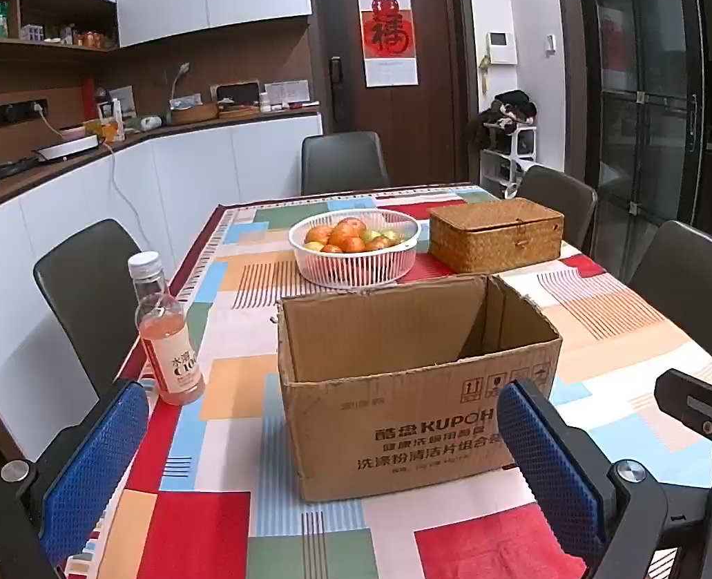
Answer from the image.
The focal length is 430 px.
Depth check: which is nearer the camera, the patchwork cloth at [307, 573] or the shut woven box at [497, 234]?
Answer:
The patchwork cloth.
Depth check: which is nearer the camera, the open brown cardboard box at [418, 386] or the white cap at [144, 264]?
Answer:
The open brown cardboard box.
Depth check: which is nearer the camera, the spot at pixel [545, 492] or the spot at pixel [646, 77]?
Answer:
The spot at pixel [545, 492].
